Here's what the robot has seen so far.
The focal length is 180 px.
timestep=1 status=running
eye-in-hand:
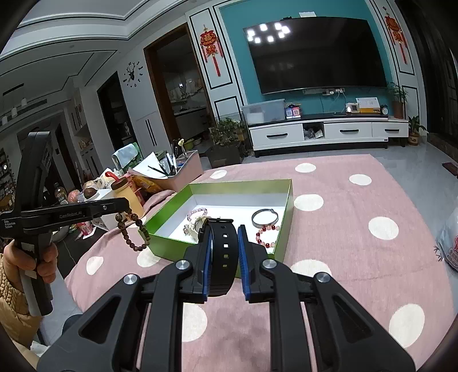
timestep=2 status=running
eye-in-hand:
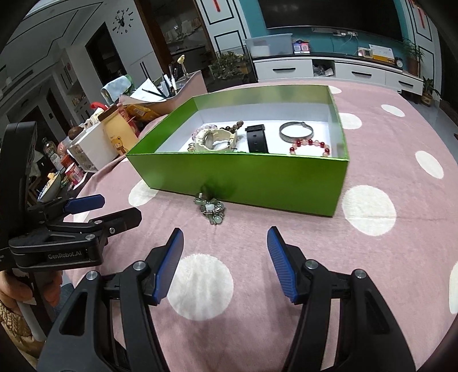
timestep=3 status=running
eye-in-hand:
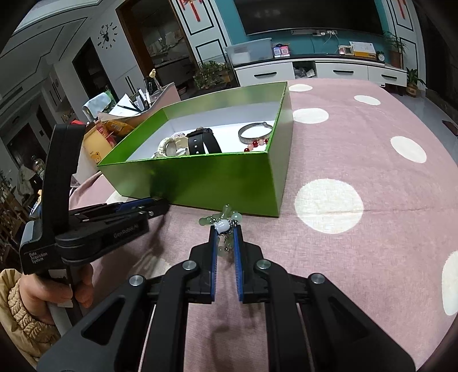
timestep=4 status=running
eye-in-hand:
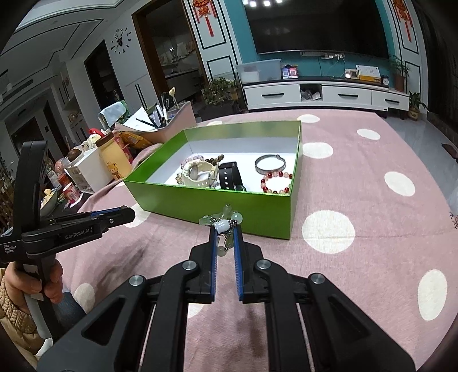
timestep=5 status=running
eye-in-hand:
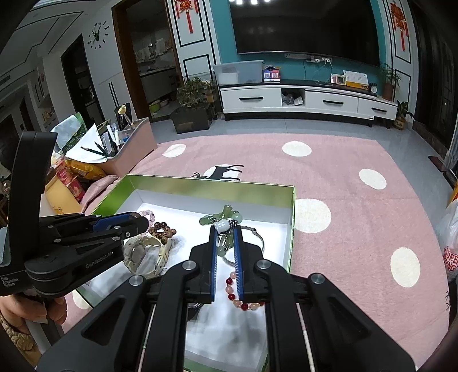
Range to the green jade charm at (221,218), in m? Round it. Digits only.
0.14
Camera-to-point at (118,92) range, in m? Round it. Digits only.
2.03
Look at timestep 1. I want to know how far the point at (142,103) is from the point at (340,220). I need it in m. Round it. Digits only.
3.15
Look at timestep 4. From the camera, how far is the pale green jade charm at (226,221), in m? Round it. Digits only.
0.13
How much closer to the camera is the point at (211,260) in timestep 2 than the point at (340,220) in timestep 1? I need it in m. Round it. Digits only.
0.13
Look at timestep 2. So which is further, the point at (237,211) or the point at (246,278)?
point at (237,211)
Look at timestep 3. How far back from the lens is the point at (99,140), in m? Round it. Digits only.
0.38
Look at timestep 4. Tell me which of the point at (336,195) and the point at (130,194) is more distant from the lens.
point at (130,194)
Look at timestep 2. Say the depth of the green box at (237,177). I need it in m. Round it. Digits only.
0.17
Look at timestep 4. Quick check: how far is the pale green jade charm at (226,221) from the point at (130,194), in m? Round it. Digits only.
0.34
